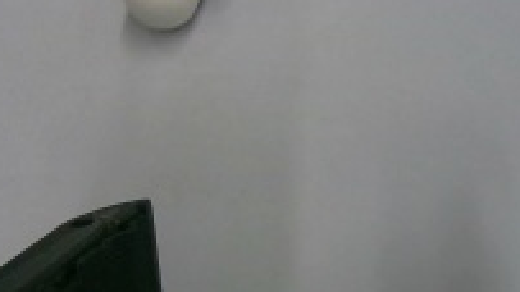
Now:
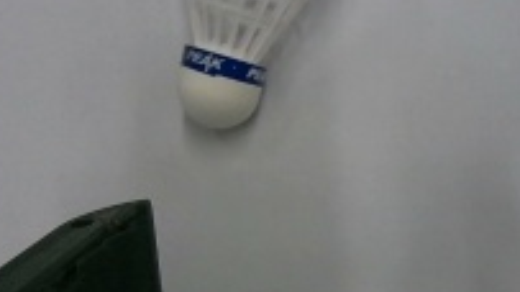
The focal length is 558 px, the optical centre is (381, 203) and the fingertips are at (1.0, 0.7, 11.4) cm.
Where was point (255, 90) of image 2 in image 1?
out of view
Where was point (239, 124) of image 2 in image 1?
[177, 26]
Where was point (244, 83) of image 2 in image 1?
out of view
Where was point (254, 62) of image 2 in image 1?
out of view
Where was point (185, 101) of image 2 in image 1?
out of view
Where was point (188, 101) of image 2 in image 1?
out of view
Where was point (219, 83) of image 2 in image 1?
out of view
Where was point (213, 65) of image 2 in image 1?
out of view
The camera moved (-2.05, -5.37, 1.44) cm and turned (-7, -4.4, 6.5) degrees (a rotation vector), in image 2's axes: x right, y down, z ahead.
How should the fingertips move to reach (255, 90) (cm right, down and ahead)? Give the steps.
Match in image 1: out of view, so can't triangulate
Depth by eye: about 17.5 cm
Right of the camera = (x - centre x) * depth / focal length = (255 - 381) * 17.5 / 558 = -4.0 cm
Down from the camera = (y - centre y) * depth / focal length = (90 - 203) * 17.5 / 558 = -3.5 cm
Offset = (right, down, depth) - fingertips = (-4.0, -3.5, 17.5) - (1.0, 0.7, 11.4) = (-5.0, -4.2, 6.1) cm
Between the fingers? no
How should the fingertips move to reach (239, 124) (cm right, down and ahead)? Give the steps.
Match in image 1: (177, 26)
Lens distortion: small
Corrected for the turn = (177, 26) rotated by (7, 4.4, -6.5) degrees = (194, -24)
Shift in y = -24 - 124 = -148 px
Pixels from centre = -24 - 203 = -227 px
Depth = (focal length * move down - pixels from centre * move ahead) / shift = (558 * (-5.37) - (-227) * 1.44) / (-148) = (-2996.46 - (-326.88)) / (-148) = -2669.58 / (-148) = 18.0 cm
Right of the camera = (x - centre x) * depth / focal length = (239 - 381) * 18.0 / 558 = -4.6 cm
Down from the camera = (y - centre y) * depth / focal length = (124 - 203) * 18.0 / 558 = -2.5 cm
Offset = (right, down, depth) - fingertips = (-4.6, -2.5, 18.0) - (1.0, 0.7, 11.4) = (-5.6, -3.2, 6.6) cm
Between the fingers? no
